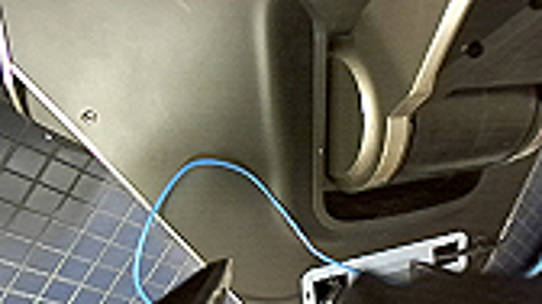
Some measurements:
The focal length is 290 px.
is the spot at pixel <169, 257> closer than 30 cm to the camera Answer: no
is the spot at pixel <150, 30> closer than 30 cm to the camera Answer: yes
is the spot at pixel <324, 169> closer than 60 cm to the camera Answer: yes
